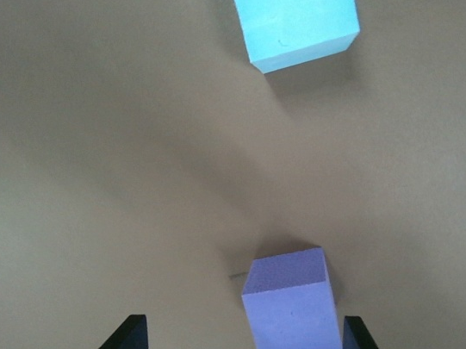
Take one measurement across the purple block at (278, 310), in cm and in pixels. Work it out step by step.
Real size ≈ 5.9 cm
Edge pixels: (247, 317), (333, 300)
Apparent size = √((333 − 247)² + (317 − 300)²) = 88 px
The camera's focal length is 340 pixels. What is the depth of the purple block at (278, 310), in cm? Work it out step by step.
Depth = focal length × real size ÷ apparent size = 340 × 5.9 ÷ 88 = 22.8 cm
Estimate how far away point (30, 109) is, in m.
0.273
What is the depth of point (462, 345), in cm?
28.8
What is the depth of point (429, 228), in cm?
26.2
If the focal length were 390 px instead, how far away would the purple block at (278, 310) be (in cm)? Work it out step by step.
Depth = focal length × real size ÷ apparent size = 390 × 5.9 ÷ 88 = 26.1 cm
